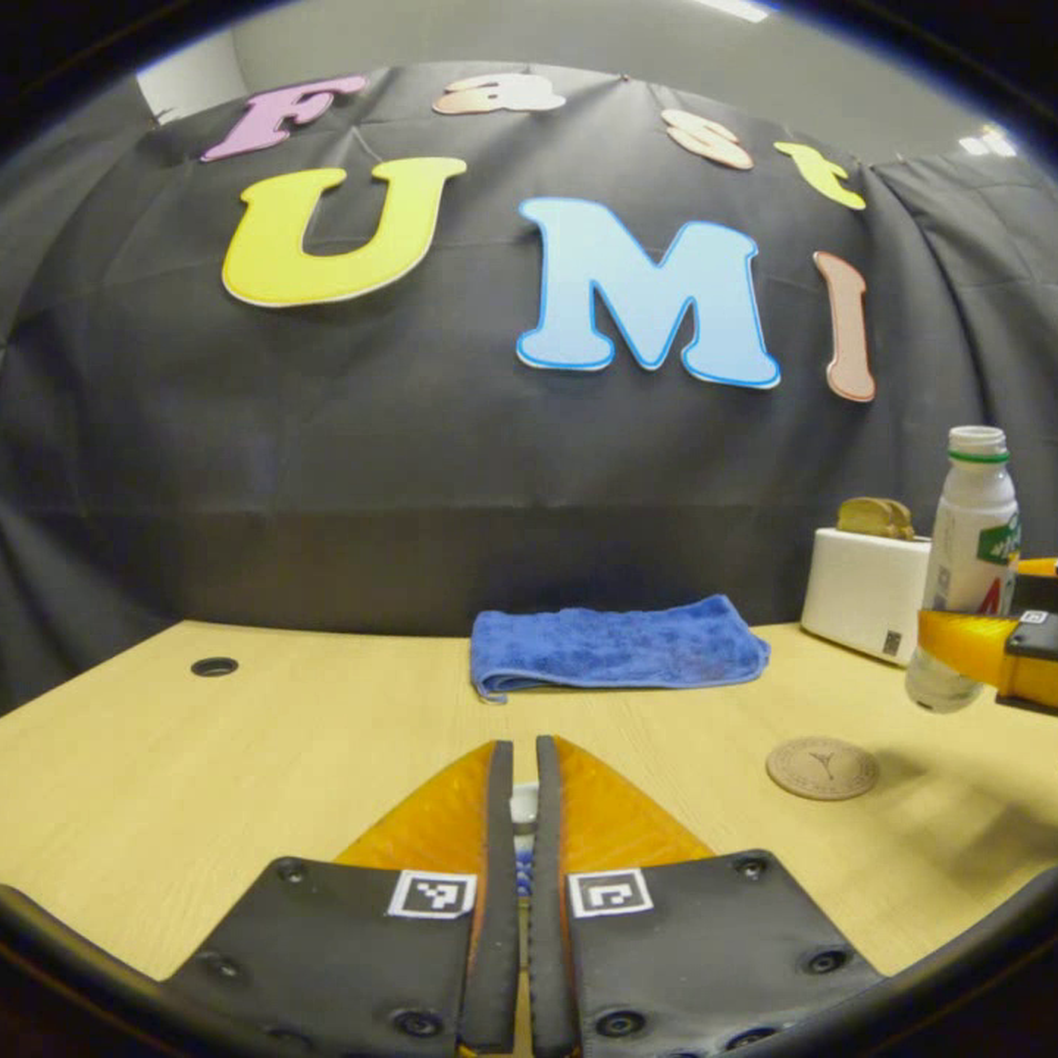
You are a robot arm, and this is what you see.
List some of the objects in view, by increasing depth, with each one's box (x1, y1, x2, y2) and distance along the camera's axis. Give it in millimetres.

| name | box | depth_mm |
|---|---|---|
| round wooden coaster | [767, 738, 879, 801] | 250 |
| white toaster | [801, 528, 930, 667] | 477 |
| yellow letter U | [222, 157, 466, 307] | 494 |
| blue towel | [470, 595, 770, 702] | 505 |
| blue letter M | [516, 197, 780, 388] | 545 |

